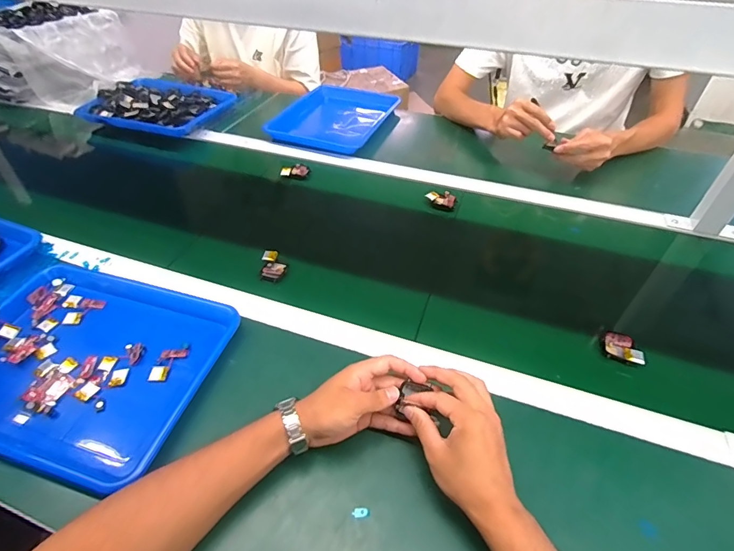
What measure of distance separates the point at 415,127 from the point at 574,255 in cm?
57.4

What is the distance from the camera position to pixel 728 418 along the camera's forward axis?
49.0 centimetres

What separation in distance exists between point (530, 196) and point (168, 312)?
2.158 feet

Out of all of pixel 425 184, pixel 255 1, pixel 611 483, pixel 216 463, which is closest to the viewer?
pixel 255 1

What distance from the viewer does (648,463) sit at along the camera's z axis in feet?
1.453

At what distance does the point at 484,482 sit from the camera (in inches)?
14.40

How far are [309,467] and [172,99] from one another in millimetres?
942

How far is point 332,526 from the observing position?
0.401 metres

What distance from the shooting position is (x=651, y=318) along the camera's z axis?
84.2cm

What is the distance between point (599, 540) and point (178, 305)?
559 millimetres

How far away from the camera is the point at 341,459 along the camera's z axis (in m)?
0.446

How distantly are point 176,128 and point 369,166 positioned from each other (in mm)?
444

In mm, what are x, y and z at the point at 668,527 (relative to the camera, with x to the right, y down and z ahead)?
(294, 247, 416)

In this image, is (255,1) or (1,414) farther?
(1,414)

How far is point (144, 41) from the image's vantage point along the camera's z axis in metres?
1.210

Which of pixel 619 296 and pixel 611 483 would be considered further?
pixel 619 296

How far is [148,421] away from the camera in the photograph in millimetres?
477

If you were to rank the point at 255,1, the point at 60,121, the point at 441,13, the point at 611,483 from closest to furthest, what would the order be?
the point at 441,13, the point at 255,1, the point at 611,483, the point at 60,121

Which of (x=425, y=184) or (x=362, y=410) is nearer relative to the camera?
(x=362, y=410)

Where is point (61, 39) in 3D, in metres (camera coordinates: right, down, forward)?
(-0.799, -0.617, 1.059)

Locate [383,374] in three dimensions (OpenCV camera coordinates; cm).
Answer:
(1.7, 10.7, 45.2)

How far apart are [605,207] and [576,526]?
0.572 meters

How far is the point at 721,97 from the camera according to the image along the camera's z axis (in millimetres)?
2103
